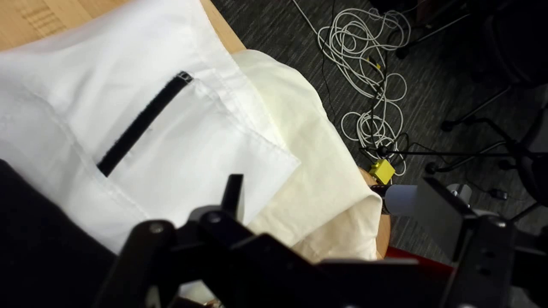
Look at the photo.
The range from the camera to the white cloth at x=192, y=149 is 9.6 in.
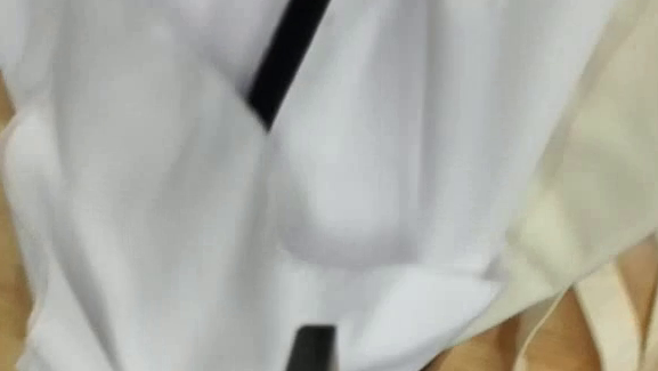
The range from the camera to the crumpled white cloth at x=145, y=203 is 13.3 in.
